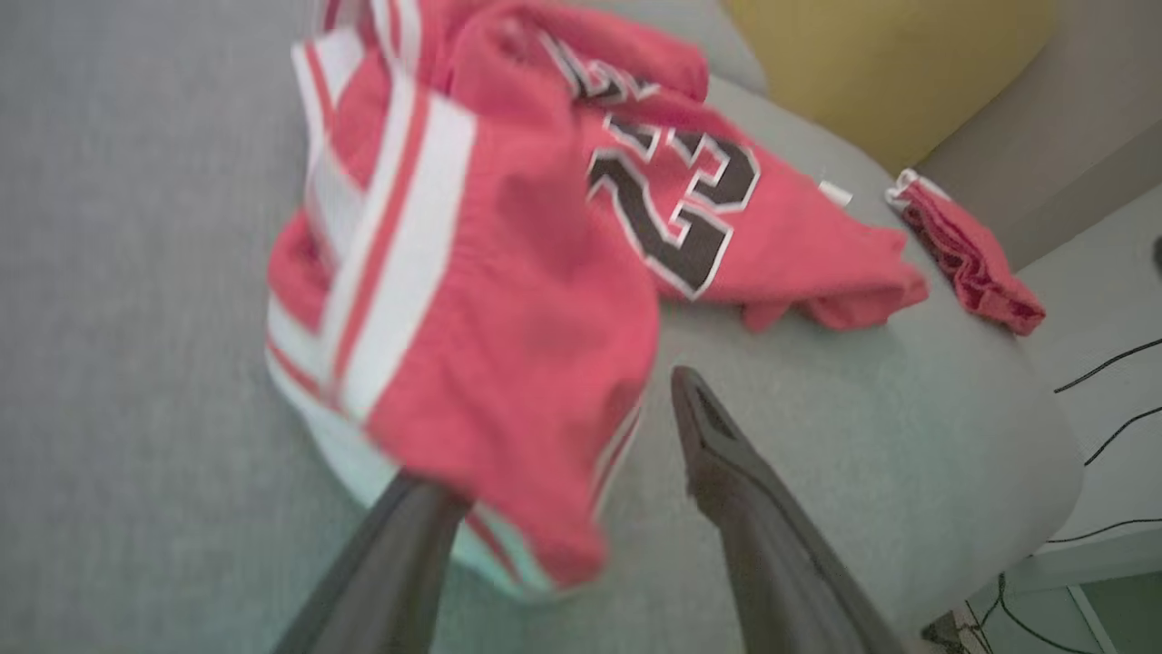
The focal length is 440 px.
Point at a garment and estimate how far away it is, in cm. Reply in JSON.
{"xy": [994, 293], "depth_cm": 37.4}
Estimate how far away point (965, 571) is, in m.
0.227
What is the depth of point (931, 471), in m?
0.243
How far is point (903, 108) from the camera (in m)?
0.653
